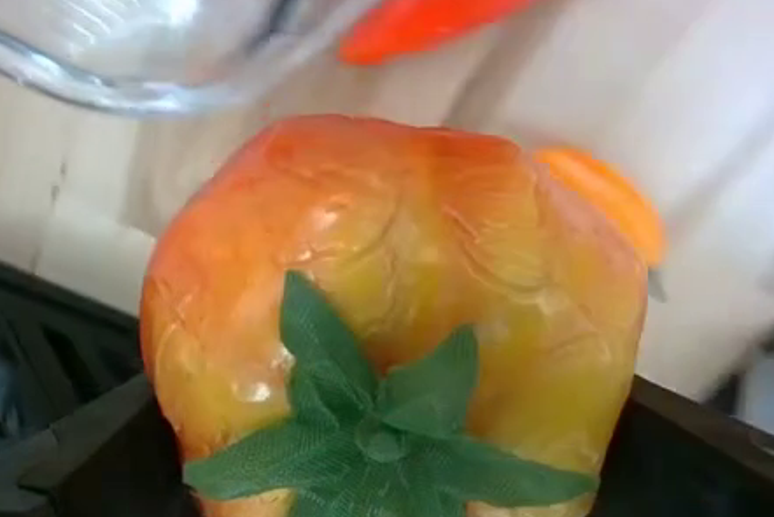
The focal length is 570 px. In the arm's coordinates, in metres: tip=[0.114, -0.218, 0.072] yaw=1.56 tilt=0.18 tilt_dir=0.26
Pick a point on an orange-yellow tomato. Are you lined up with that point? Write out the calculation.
Orange-yellow tomato: pixel (398, 318)
Where the gripper would land: (383, 387)
Gap right in the image ≈ -0.003 m
Gap up in the image ≈ 0.033 m
Image right, in the arm's axes = (cos(yaw), sin(yaw)) = (cos(1.56), sin(1.56)) = (0.011, 1.000)
Image up, in the arm's axes = (-sin(yaw), cos(yaw)) = (-1.000, 0.011)
Move = gap right × image right + gap up × image up = -0.003 × (0.011, 1.000) + 0.033 × (-1.000, 0.011) = (-0.033, -0.003) m
Target = tip + move = (0.114, -0.218) + (-0.033, -0.003) = (0.081, -0.221) m
Length of the move = √((-0.033)² + (-0.003)²) = 0.033 m
Lined up (within 0.02 m)? 0.033 ≥ 0.02, so no
